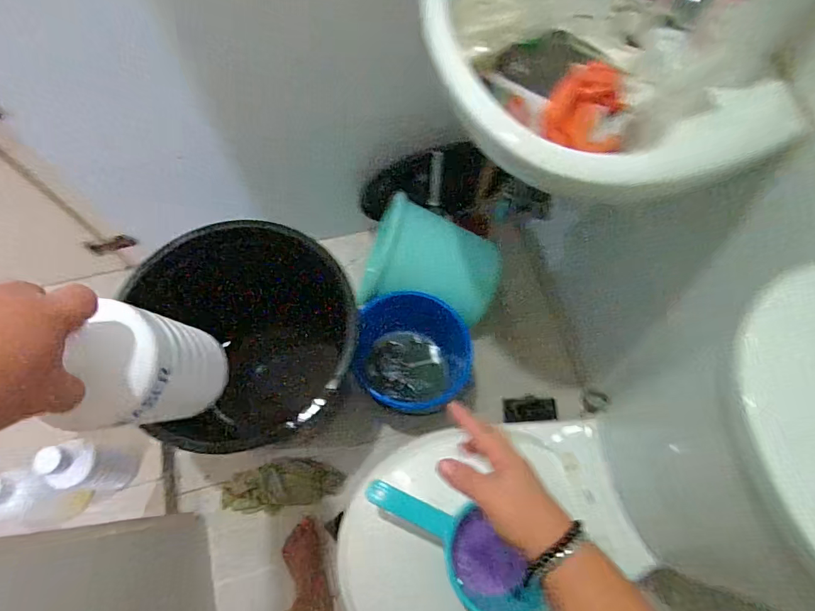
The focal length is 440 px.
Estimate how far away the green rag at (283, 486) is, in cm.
103.9
